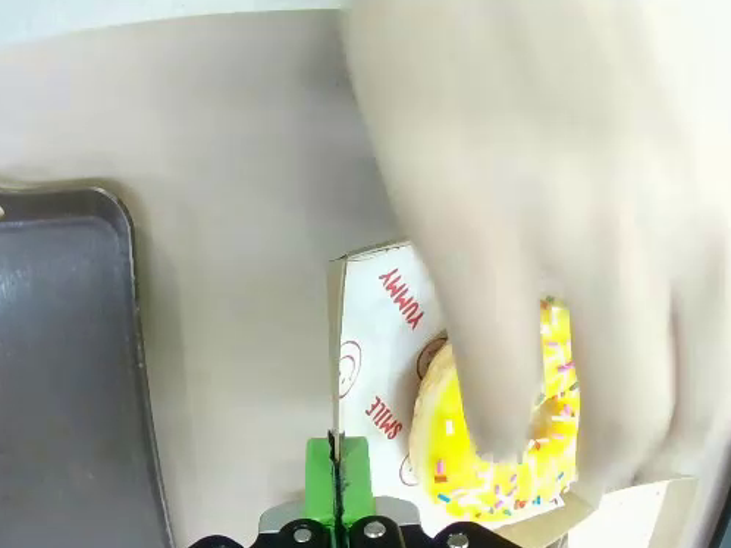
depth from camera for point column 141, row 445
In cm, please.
33.0 cm

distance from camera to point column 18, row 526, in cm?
33.4 cm

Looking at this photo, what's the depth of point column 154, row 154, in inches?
12.0 in

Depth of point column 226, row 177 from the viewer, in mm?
311 mm

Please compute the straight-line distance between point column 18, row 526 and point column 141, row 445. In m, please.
0.157 m

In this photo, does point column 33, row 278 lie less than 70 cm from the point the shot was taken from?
Yes

